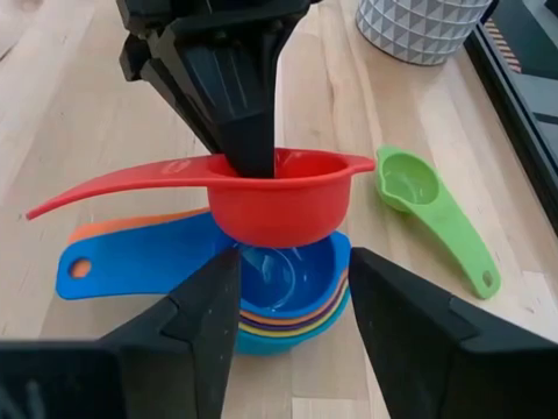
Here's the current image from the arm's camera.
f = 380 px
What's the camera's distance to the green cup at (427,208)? 11.3 inches
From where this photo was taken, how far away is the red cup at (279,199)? 4.7 inches
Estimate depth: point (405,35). 16.1 inches
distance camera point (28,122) 10.5 inches
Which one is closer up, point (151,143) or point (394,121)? point (151,143)
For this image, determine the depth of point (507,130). 15.8 inches
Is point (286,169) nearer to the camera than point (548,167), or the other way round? point (286,169)
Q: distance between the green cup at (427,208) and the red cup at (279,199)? 7.9 inches
